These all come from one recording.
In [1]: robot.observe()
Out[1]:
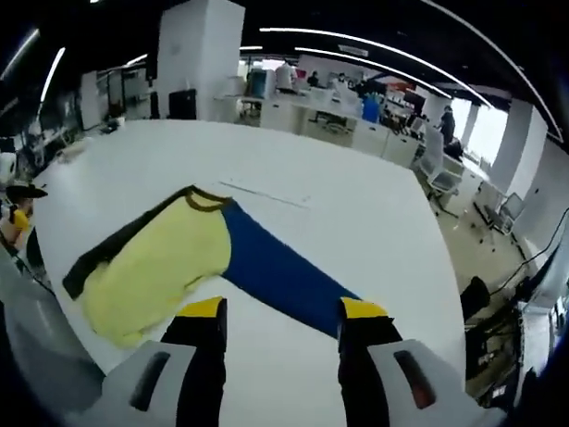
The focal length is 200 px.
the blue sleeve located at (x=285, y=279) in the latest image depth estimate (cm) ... 34.0
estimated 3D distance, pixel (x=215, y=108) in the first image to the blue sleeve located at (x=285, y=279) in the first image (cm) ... 312.0
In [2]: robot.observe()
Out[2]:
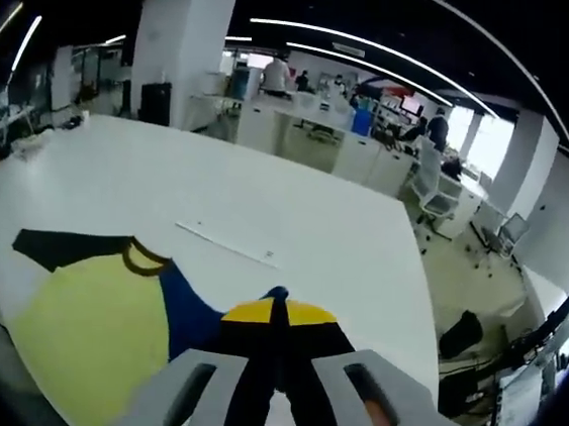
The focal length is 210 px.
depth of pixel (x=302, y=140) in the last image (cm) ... 397.9
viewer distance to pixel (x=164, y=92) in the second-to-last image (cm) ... 231.9
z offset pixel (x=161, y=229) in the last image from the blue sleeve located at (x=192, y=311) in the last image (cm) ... 13.9
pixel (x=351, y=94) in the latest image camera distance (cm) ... 513.7
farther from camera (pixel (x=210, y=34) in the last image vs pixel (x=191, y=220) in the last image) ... pixel (x=210, y=34) in the last image
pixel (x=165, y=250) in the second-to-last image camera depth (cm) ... 34.6
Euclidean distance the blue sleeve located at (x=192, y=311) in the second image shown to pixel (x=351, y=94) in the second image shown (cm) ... 628.0
